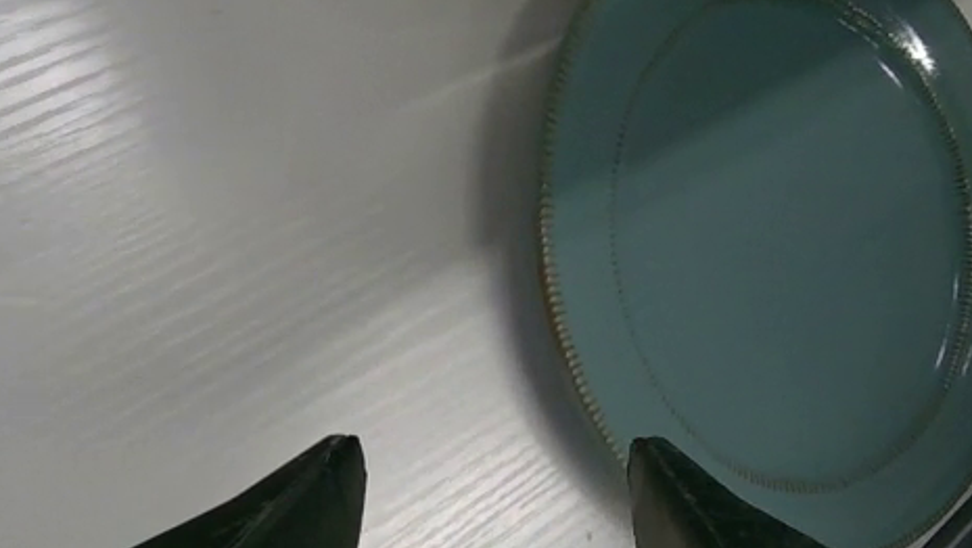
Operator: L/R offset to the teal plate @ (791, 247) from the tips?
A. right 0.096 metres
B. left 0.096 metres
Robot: A.
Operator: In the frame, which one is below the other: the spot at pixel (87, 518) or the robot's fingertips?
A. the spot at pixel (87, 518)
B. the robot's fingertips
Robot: A.
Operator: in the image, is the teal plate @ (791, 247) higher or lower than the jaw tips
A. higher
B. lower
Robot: A.
